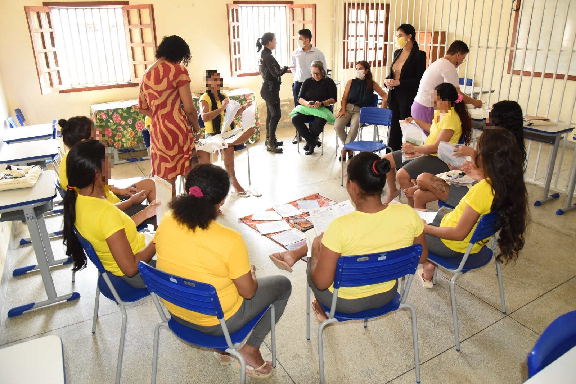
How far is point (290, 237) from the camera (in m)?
3.463
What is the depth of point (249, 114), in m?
4.102
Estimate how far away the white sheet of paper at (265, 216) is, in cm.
386.3
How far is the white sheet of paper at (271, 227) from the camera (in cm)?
364.5
